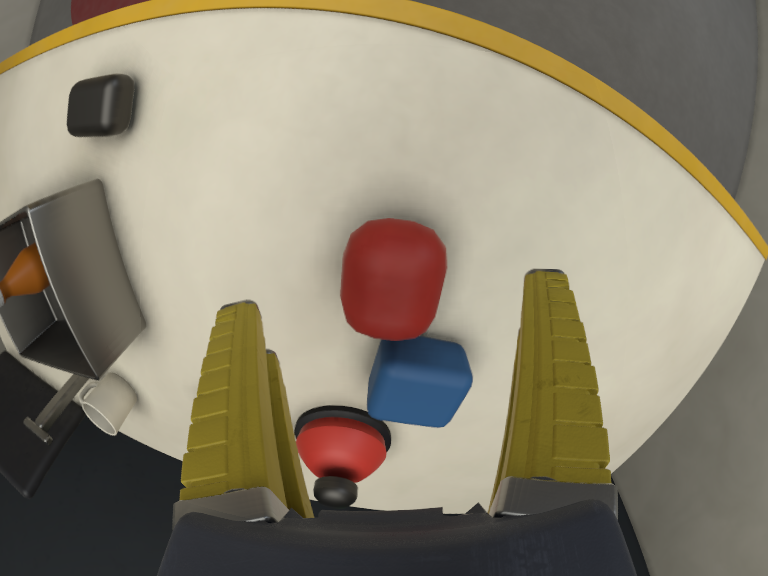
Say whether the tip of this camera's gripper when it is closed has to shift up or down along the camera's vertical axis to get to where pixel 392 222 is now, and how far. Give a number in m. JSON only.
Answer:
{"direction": "up", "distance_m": 0.069}

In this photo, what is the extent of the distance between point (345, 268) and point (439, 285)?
7.7cm

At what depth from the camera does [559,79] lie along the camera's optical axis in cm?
21.0

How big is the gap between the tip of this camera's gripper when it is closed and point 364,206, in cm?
16.4

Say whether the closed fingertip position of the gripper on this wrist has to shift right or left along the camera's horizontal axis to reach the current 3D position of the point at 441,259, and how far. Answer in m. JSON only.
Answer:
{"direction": "right", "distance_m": 0.041}

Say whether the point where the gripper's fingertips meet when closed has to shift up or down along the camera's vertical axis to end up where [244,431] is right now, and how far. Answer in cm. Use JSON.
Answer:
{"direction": "down", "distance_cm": 2.1}

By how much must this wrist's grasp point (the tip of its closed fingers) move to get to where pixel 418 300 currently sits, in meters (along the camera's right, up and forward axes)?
(0.023, 0.007, 0.096)

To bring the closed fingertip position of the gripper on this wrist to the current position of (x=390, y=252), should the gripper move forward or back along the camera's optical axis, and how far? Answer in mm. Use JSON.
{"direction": "forward", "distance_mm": 81}

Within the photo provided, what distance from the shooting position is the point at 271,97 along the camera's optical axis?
23.1cm

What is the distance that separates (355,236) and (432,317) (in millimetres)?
94

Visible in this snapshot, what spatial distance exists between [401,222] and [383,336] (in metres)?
0.096

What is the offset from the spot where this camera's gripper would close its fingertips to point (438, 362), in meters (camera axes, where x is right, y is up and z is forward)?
(0.050, -0.057, 0.155)

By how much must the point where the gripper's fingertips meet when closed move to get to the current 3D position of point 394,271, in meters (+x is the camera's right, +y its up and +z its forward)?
(0.004, 0.029, 0.084)

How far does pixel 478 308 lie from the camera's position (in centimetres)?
32.9

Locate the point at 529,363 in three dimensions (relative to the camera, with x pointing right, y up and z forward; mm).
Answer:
(41, -21, 80)

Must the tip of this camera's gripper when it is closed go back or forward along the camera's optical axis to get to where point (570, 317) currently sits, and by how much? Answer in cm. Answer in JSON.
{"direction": "back", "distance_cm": 5.4}

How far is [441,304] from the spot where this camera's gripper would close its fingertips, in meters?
0.191

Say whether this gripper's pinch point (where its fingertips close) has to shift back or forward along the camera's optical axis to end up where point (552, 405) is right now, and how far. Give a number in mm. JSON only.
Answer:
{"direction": "back", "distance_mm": 82}

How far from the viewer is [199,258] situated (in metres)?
0.306

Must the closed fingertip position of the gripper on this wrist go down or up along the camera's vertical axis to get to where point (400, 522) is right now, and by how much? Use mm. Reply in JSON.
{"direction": "down", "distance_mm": 27}
